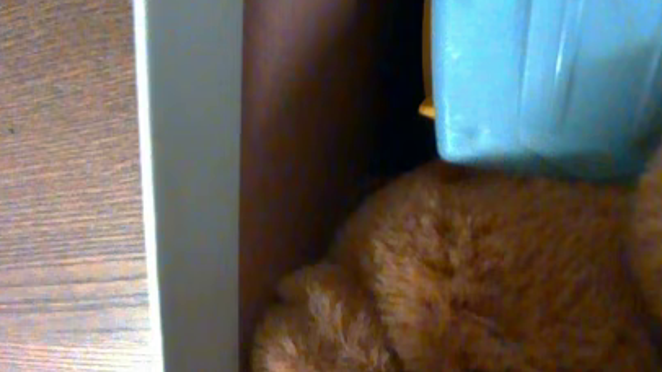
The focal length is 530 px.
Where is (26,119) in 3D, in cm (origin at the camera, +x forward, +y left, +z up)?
(20.1, 10.6, 2.3)

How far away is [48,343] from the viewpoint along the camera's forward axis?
238 millimetres

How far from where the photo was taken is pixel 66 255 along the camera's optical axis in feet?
0.703

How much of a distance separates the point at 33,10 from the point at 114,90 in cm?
3.8

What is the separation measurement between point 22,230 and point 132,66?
0.306 feet

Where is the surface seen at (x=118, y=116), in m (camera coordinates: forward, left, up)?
(0.181, 0.068, 0.022)

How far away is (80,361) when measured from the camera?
0.232 m

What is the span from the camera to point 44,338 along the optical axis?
23.8 centimetres

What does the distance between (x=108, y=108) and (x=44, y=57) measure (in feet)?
0.093

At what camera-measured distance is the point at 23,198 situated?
215 millimetres

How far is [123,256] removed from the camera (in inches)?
7.91

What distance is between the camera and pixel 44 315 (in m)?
0.233

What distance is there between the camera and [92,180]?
0.642ft

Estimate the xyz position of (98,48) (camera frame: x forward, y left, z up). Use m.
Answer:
(0.177, 0.072, 0.043)

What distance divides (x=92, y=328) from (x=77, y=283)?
0.020 meters

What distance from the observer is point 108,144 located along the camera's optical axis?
0.187m

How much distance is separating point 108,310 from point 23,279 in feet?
0.145
